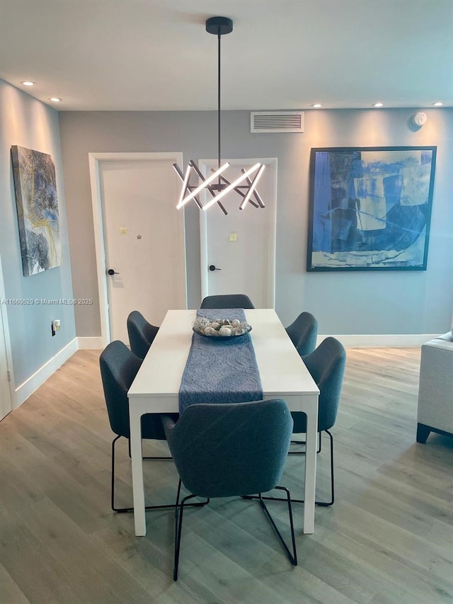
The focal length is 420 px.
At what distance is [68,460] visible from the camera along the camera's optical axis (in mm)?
2697

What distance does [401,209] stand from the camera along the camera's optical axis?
448cm

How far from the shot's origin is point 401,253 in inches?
181

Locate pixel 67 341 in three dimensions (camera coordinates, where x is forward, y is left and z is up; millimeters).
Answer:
(4551, 1704, -425)

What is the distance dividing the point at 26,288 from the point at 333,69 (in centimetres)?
297

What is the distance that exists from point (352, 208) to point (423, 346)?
2130 millimetres

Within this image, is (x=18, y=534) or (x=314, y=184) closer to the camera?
(x=18, y=534)

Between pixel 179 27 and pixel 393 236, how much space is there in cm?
312

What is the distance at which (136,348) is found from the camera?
2.90 m

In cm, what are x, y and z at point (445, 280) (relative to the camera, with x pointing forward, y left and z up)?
(470, -243, 24)

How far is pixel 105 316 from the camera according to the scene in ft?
15.5

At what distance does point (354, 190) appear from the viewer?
4.44 metres

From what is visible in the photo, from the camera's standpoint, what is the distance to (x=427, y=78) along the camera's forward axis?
3332 mm

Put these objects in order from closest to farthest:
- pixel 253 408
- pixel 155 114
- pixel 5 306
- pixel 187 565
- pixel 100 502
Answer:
pixel 253 408 < pixel 187 565 < pixel 100 502 < pixel 5 306 < pixel 155 114

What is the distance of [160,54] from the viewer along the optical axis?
2.74 m

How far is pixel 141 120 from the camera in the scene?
433 centimetres

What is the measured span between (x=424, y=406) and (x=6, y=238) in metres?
3.25

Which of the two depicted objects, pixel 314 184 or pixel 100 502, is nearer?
pixel 100 502

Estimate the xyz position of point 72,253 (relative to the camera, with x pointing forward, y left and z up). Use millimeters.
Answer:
(4590, 1665, 528)

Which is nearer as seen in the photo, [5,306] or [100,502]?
[100,502]

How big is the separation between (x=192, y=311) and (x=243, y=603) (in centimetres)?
213

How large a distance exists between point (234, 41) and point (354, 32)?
2.28 ft

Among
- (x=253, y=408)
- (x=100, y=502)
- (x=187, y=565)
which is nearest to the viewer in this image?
(x=253, y=408)
